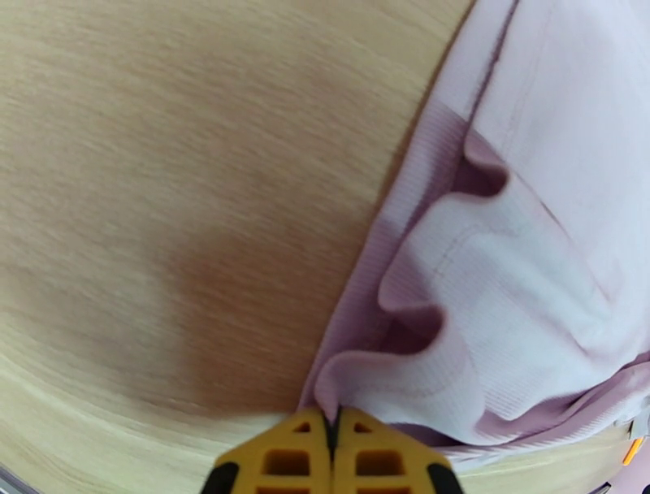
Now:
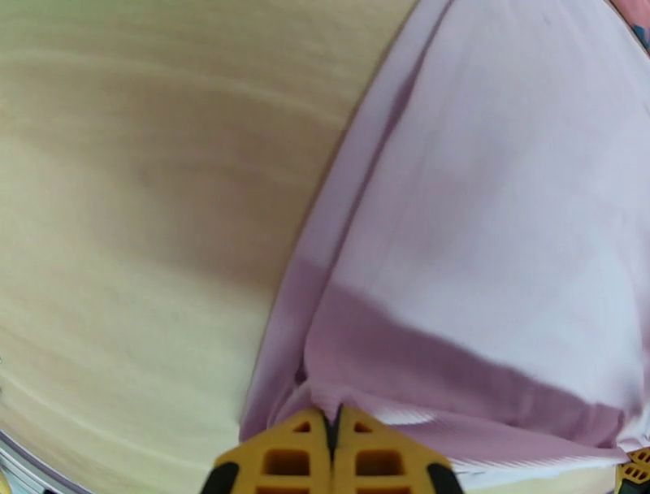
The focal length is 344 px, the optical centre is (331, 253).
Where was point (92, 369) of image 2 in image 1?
[69, 290]
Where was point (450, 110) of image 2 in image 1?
[562, 37]
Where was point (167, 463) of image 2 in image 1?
[176, 461]
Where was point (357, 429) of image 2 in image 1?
on the gripper
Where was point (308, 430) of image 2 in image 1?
on the gripper
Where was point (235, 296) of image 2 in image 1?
[365, 159]
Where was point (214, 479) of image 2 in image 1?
on the gripper
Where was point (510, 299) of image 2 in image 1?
[600, 232]
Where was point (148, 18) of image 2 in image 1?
out of view
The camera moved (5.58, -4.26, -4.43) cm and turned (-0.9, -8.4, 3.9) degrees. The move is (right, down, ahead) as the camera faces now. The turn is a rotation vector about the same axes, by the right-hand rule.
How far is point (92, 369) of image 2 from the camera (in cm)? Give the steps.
Same point in image 1: (69, 290)
Lens distortion: too large to triangulate
Depth by eye: about 12.5 cm
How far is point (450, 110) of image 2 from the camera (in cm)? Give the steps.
Same point in image 1: (562, 37)
Lens distortion: too large to triangulate
Depth by eye: about 12.0 cm
